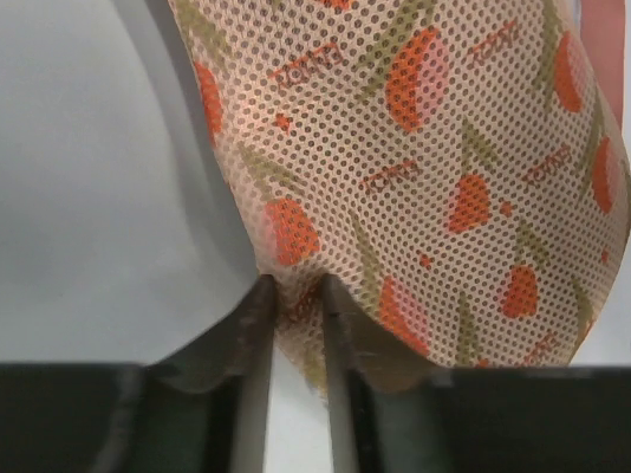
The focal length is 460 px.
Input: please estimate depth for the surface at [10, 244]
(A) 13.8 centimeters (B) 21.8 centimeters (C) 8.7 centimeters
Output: (A) 13.8 centimeters
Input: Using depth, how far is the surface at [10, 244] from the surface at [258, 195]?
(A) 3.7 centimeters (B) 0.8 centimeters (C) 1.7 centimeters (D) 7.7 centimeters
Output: (D) 7.7 centimeters
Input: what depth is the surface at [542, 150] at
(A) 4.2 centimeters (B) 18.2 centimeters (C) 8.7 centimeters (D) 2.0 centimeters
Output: (B) 18.2 centimeters
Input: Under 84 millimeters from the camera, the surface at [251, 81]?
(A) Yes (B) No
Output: (B) No
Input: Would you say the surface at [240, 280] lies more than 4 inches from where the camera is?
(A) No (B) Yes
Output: (B) Yes
